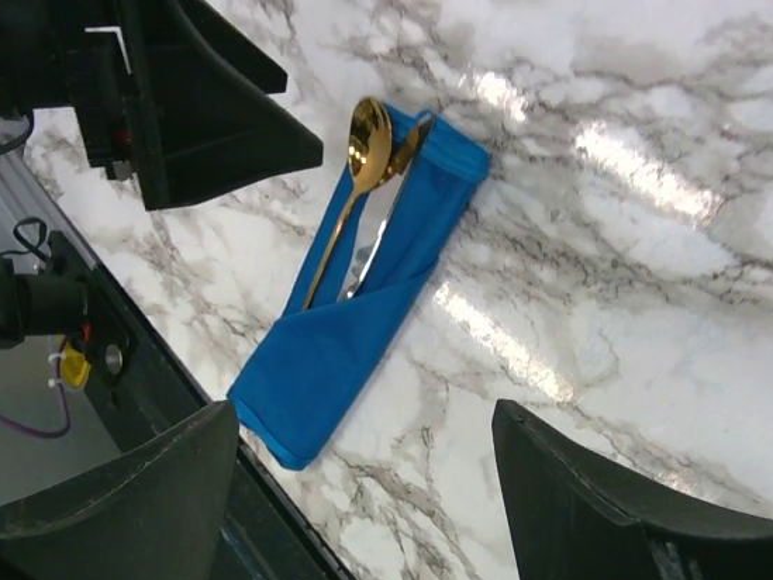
What forward advance puts the fingertips level with the napkin near (292, 393)? (Unit: centimeters) Reply in plain English.
=> Along the tool axis, the napkin near (292, 393) sits beyond the tool tip by 13.8 centimeters.
Sideways distance, fingertips to the napkin near (292, 393)? (Unit: centimeters) Reply in plain English.
=> With respect to the gripper tips, the lateral displacement of the napkin near (292, 393) is 5.7 centimeters to the left.
